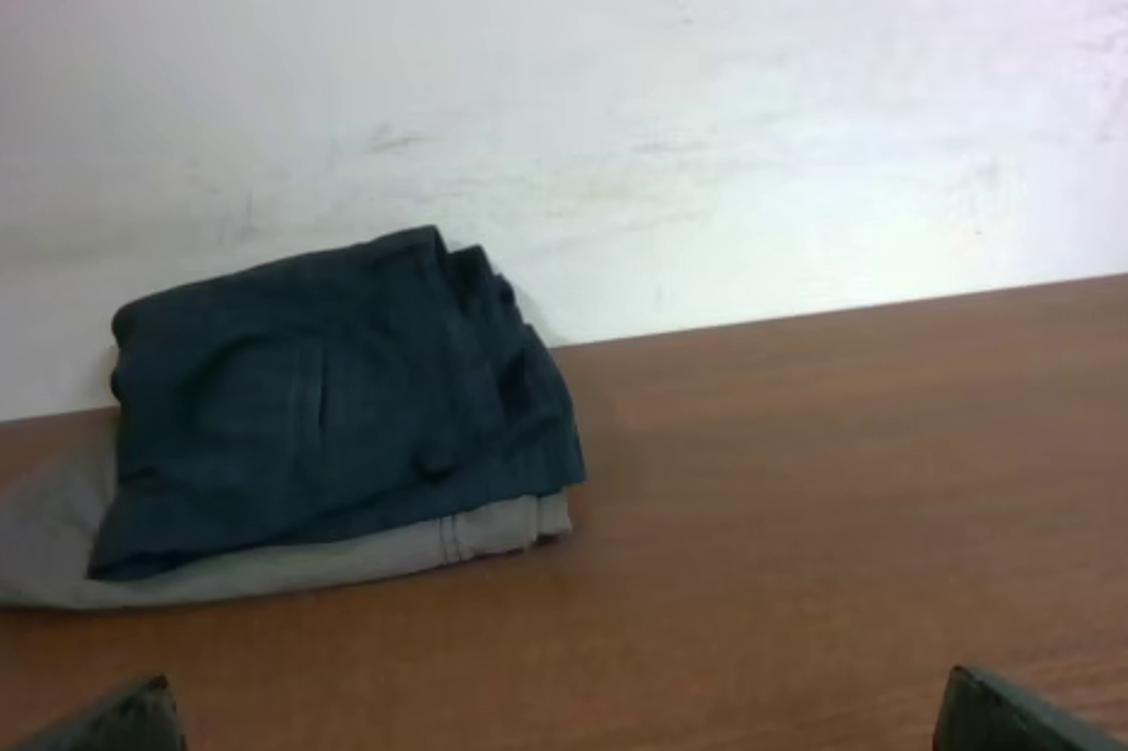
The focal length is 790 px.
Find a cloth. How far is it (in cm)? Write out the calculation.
Location: (339, 387)
Endpoints: (118, 444), (542, 347)
Apparent size = sqrt((542 - 118)**2 + (444 - 347)**2) = 435 px
Actual size ~ 24.7 cm
Distance from the camera = focal length * actual size / apparent size = 790 * 24.7 / 435 = 44.9 cm
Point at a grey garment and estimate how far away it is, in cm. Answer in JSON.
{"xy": [22, 542], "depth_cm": 38.7}
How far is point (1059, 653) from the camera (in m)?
0.32
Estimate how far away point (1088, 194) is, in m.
0.62
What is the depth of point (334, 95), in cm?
52.6
